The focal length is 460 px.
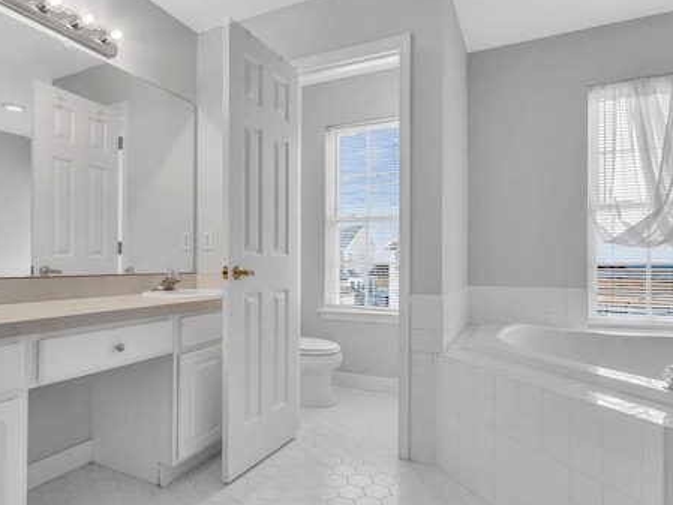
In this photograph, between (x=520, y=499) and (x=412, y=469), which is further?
(x=412, y=469)

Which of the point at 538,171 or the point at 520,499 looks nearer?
the point at 520,499

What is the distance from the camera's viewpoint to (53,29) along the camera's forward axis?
1.98 m

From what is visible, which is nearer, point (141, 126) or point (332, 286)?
point (141, 126)

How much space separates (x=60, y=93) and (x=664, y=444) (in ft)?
8.31

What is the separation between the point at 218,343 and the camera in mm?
2162

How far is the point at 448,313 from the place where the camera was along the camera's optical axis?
8.05 feet

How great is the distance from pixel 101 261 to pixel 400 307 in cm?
150

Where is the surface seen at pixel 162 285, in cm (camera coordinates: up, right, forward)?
(-17, -92, 237)

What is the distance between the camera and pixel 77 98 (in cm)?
207

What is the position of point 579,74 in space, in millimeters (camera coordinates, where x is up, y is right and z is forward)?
(1115, 1510, 3055)

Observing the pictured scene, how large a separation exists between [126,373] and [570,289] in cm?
266

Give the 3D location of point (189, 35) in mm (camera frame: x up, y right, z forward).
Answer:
(1332, -909, 2820)

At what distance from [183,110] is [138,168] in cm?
53

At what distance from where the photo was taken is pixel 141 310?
5.59ft

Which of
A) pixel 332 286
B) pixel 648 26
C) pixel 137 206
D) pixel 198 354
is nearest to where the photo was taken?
pixel 198 354

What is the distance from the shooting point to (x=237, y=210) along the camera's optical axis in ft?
6.53

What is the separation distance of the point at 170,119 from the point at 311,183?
1.39 metres

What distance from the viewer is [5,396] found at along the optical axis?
49.7 inches

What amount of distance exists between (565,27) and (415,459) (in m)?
2.72

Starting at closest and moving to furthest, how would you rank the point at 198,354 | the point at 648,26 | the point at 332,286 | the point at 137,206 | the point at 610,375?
1. the point at 610,375
2. the point at 198,354
3. the point at 137,206
4. the point at 648,26
5. the point at 332,286

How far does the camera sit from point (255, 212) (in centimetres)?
214

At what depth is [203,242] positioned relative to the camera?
110 inches
